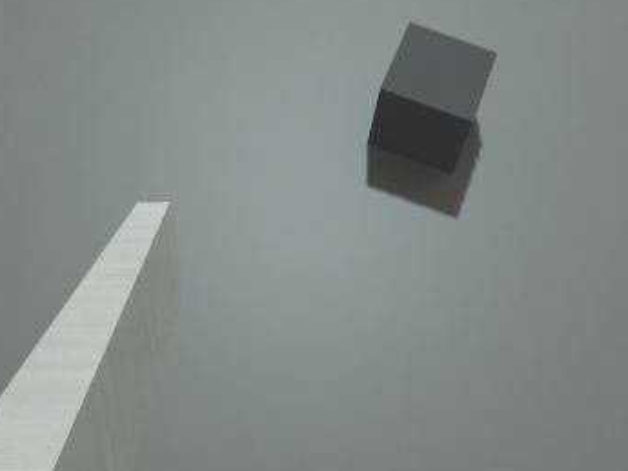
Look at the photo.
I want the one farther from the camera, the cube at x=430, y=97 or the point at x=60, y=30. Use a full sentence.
Checking the cube at x=430, y=97 against the point at x=60, y=30, the farther from the camera turns out to be the point at x=60, y=30.
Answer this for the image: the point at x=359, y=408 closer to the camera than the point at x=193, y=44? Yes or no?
Yes.
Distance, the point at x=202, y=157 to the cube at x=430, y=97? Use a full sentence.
Going straight from the point at x=202, y=157 to the cube at x=430, y=97 covers 5.7 centimetres.
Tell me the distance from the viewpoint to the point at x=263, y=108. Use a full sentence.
The point at x=263, y=108 has a depth from the camera of 21.6 centimetres.
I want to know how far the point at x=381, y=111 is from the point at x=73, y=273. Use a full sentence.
The estimated distance from the point at x=73, y=273 to the point at x=381, y=111 is 7.9 centimetres.
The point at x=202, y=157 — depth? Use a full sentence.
The camera sees the point at x=202, y=157 at a depth of 20.8 centimetres.
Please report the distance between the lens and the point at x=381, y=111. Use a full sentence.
In camera coordinates, the point at x=381, y=111 has a depth of 20.0 centimetres.
